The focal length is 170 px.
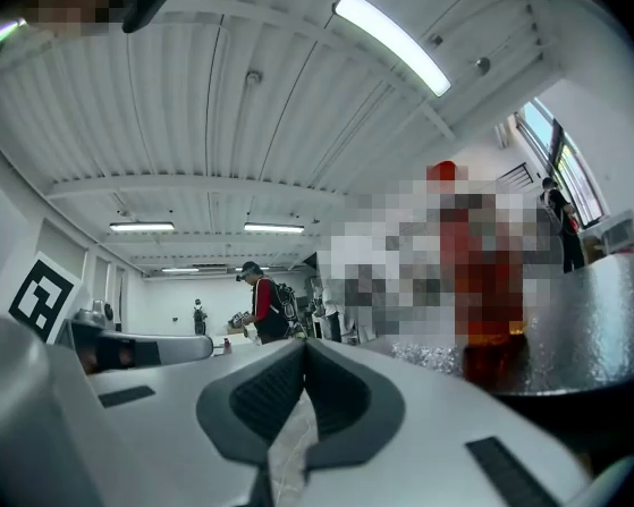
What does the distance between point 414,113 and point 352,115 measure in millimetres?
716

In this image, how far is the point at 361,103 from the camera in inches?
54.34

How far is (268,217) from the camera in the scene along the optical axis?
3173 millimetres

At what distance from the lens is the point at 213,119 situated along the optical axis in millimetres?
1205

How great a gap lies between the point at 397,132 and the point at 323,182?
1238mm

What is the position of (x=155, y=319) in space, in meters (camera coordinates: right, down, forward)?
(-5.377, 2.246, 4.155)

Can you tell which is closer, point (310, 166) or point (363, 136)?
point (363, 136)

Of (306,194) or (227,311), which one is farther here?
(227,311)

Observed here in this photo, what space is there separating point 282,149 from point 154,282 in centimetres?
617.8

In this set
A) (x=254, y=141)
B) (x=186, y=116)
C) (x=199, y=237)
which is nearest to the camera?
(x=186, y=116)

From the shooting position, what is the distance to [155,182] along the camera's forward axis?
1506mm

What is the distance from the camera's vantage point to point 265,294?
1.51 meters

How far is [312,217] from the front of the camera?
3533 mm

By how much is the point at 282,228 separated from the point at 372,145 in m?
1.96

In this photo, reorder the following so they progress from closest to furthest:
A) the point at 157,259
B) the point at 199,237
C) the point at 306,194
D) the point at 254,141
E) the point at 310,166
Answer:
the point at 254,141, the point at 310,166, the point at 306,194, the point at 199,237, the point at 157,259

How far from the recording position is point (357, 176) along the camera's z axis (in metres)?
2.51

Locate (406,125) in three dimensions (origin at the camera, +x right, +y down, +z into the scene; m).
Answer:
(1.089, -1.516, 1.646)

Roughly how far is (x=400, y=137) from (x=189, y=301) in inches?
265.81

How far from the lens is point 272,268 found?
17.702ft

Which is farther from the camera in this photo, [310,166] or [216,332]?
[216,332]

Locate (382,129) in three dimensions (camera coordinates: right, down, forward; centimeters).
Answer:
(80.2, -146.4, 172.5)

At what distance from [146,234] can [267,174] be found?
2925mm

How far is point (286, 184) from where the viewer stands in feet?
7.86
